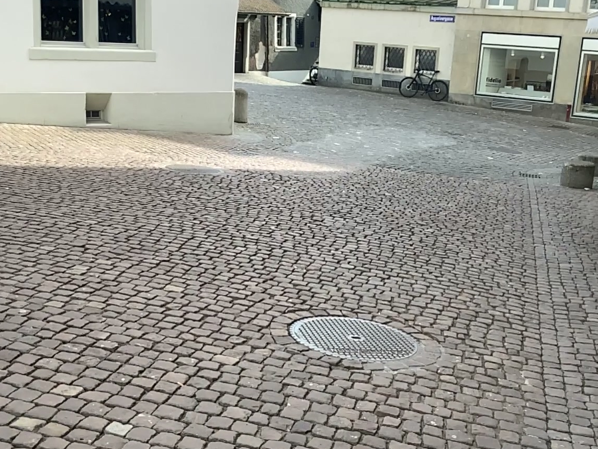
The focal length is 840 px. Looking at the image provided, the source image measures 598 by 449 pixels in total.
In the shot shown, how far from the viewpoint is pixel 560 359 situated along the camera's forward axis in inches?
181

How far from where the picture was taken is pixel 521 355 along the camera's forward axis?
4.58 meters

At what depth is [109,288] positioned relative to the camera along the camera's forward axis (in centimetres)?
480

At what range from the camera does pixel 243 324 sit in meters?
4.47

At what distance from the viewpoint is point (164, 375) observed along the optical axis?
369 cm

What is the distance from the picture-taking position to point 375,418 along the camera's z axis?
3.51m

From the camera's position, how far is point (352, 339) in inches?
174
